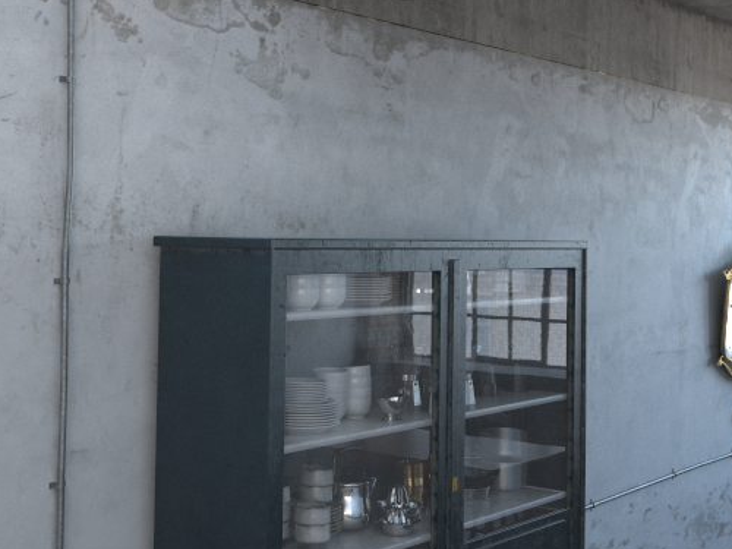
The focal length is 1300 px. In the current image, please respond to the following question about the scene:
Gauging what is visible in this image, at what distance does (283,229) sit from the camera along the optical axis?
543cm

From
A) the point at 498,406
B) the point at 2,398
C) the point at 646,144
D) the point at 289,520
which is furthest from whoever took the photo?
the point at 646,144

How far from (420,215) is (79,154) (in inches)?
84.3

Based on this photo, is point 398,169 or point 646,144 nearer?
point 398,169

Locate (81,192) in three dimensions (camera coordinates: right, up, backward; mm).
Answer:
(-1002, 289, -4542)

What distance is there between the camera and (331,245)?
4.72 meters

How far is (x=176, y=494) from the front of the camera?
4741 millimetres

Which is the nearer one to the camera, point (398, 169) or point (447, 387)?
point (447, 387)

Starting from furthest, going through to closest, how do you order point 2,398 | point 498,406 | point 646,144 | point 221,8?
point 646,144 > point 498,406 > point 221,8 > point 2,398

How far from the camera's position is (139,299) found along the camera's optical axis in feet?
15.7

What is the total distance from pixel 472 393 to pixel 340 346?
3.16ft

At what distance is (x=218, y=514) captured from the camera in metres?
4.62

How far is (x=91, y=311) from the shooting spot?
461cm

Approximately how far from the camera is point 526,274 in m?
5.94

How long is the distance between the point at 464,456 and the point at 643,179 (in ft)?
10.8

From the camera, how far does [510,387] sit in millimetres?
5854

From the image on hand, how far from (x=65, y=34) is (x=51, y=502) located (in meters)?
1.62

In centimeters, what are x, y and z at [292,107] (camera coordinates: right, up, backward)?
(-31, 71, -545)

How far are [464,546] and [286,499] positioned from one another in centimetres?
122

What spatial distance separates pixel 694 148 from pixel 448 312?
412cm

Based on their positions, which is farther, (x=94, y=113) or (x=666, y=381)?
(x=666, y=381)

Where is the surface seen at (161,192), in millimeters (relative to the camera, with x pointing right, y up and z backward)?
(-768, 309, -4860)

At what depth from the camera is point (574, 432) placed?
6.31m
